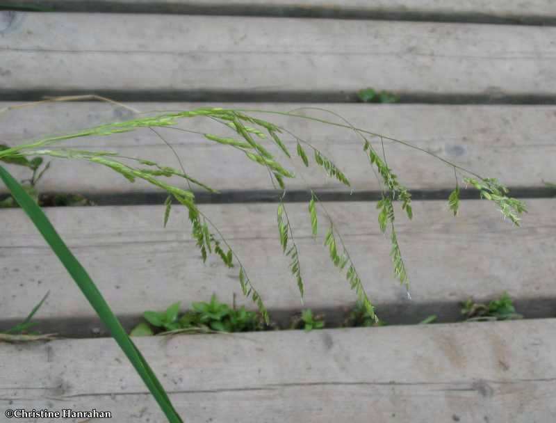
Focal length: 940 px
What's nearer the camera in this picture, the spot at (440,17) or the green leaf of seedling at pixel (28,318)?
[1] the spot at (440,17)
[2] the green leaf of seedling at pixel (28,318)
[2] the green leaf of seedling at pixel (28,318)
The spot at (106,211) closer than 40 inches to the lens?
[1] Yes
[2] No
[1] Yes
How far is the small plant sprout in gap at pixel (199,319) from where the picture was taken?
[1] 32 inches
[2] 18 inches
[1] 32 inches
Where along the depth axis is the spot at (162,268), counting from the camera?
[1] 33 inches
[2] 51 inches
[1] 33 inches
